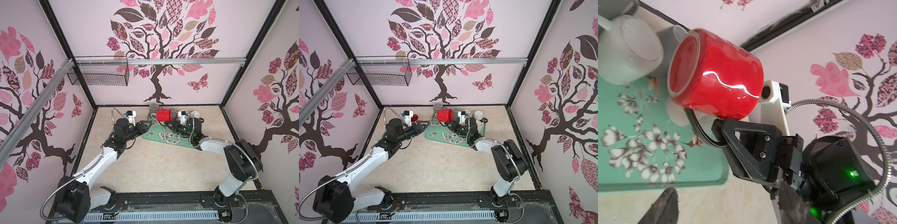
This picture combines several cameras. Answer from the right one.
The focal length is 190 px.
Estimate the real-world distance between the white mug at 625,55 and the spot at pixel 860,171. Around 36.3 cm
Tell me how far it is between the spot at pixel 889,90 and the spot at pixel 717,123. Around 67.2 cm
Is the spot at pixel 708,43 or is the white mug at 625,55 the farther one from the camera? The white mug at 625,55
